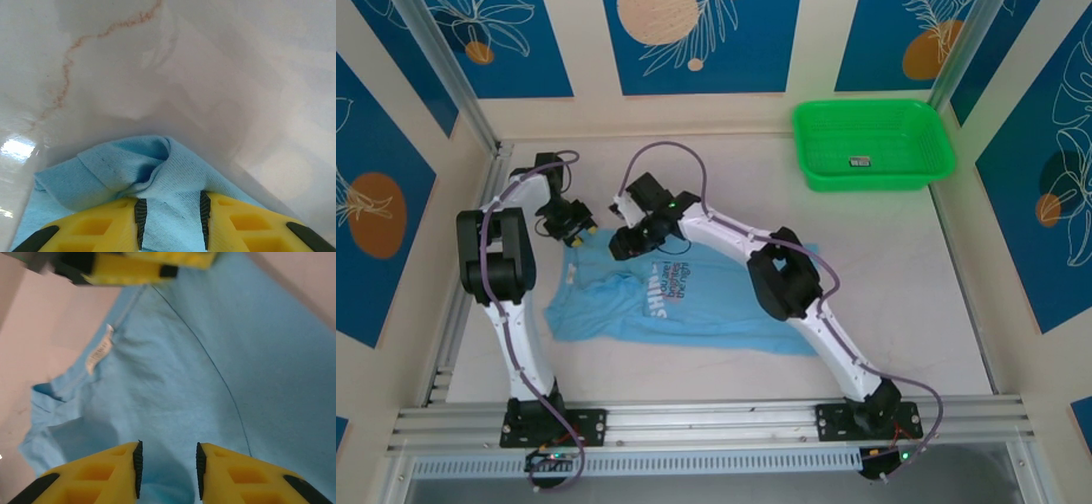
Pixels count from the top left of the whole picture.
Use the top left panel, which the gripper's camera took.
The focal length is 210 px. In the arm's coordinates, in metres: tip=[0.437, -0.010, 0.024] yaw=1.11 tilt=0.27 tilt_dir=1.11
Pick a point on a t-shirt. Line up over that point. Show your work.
T-shirt: at (168, 178)
Where the gripper would land: (171, 202)
Gap right in the image ≈ -0.003 m
Gap up in the image ≈ 0.019 m
Image right, in the arm's axes = (cos(yaw), sin(yaw)) = (cos(1.11), sin(1.11)) = (0.445, 0.896)
Image up, in the arm's axes = (-sin(yaw), cos(yaw)) = (-0.896, 0.445)
Move = gap right × image right + gap up × image up = -0.003 × (0.445, 0.896) + 0.019 × (-0.896, 0.445) = (-0.018, 0.006) m
New position = tip + move = (0.437, -0.010) + (-0.018, 0.006) = (0.419, -0.004) m
Length of the move = √((-0.018)² + 0.006²) = 0.019 m
Lined up before moving (within 0.02 m)? 0.019 < 0.02, so yes
